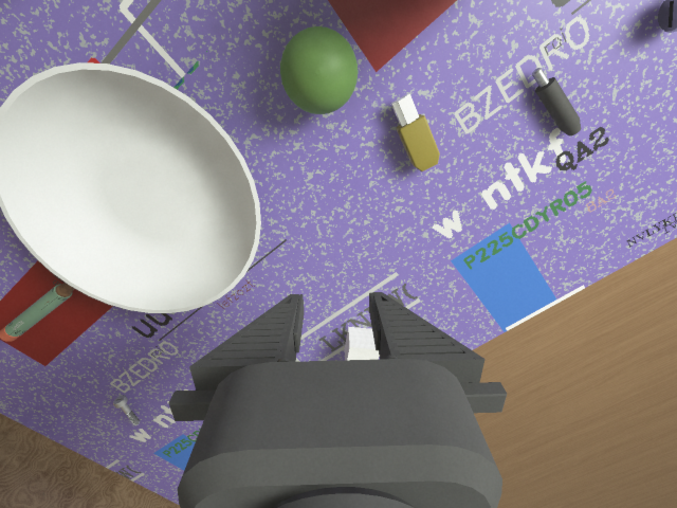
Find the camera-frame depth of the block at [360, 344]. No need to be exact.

28 cm

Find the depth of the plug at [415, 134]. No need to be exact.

21 cm

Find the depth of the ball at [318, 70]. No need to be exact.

17 cm

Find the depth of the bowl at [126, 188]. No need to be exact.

23 cm

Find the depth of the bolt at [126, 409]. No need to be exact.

33 cm

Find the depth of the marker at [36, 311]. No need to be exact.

27 cm

